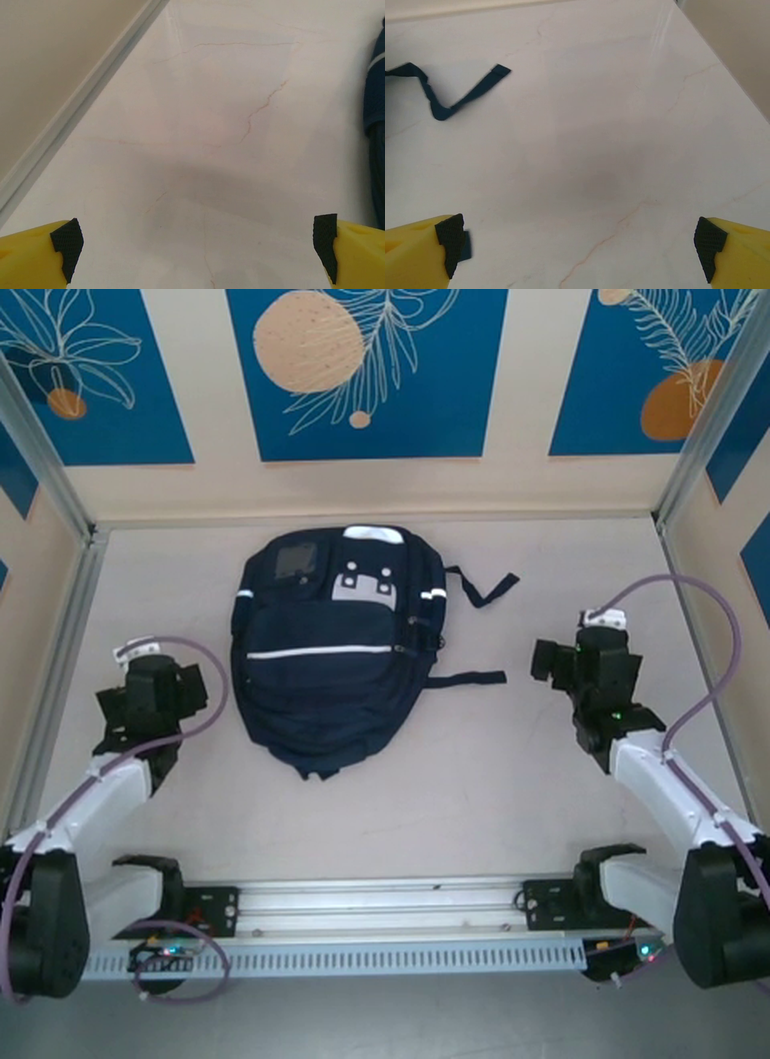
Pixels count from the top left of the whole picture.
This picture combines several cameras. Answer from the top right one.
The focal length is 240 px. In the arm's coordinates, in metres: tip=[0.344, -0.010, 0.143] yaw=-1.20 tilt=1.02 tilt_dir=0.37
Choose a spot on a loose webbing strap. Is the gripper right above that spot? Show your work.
Loose webbing strap: pixel (458, 105)
Where the gripper would land: (578, 262)
Error right in the image ≈ -0.147 m
Error up in the image ≈ 0.169 m
Image right, in the arm's axes = (cos(yaw), sin(yaw)) = (cos(-1.20), sin(-1.20)) = (0.362, -0.932)
Image up, in the arm's axes = (-sin(yaw), cos(yaw)) = (0.932, 0.362)
Move = error right × image right + error up × image up = -0.147 × (0.362, -0.932) + 0.169 × (0.932, 0.362) = (0.104, 0.198) m
Goal = tip + move = (0.344, -0.010) + (0.104, 0.198) = (0.448, 0.188) m
Distance to move = √(0.104² + 0.198²) = 0.224 m
Lined up (within 0.02 m)? 0.224 ≥ 0.02, so no
